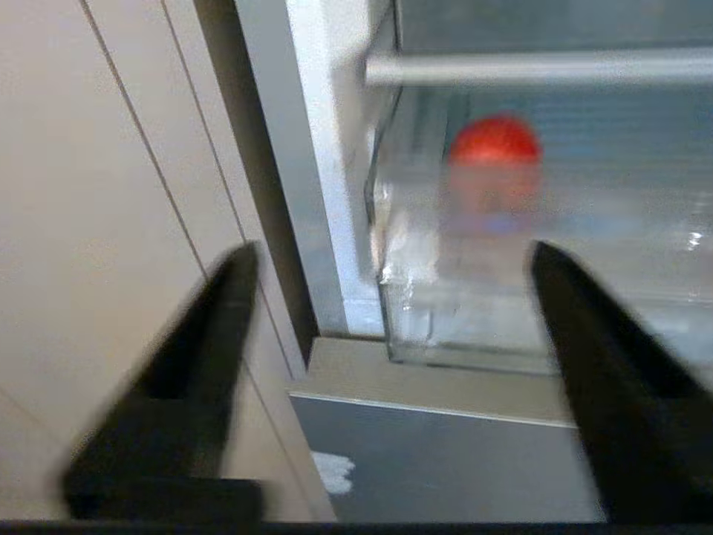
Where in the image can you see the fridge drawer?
(414, 327)

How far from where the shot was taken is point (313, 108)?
0.277 metres

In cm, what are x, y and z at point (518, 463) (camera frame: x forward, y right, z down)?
(37.4, 13.0, 15.5)

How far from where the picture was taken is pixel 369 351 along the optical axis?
397 millimetres

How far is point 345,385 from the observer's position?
379mm

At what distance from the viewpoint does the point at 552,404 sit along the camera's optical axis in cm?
34.6

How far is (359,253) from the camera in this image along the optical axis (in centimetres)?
35.0

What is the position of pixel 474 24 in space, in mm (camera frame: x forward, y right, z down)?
(272, 69, -140)

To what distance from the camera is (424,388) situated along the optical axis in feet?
1.208

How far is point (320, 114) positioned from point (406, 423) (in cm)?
23.9

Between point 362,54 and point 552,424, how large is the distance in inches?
11.01

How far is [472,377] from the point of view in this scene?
369 millimetres

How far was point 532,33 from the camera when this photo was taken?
26.9 cm
